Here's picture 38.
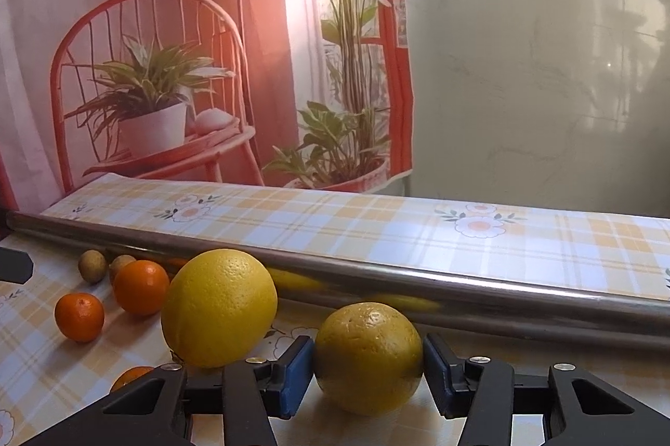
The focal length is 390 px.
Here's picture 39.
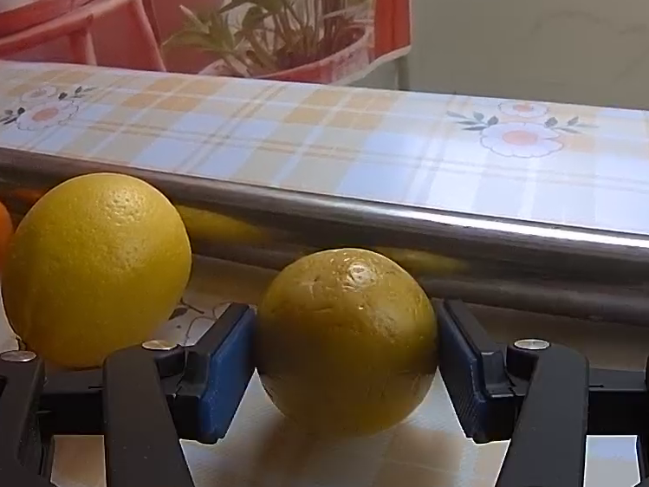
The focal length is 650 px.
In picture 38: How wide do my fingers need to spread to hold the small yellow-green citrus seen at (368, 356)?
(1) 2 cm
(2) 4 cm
2

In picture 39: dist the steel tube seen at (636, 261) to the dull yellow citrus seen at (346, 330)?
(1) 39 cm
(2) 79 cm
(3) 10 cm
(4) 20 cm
3

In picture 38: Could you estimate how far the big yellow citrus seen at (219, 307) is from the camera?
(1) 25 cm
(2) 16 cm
2

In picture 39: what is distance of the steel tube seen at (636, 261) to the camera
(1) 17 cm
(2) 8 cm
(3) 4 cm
1

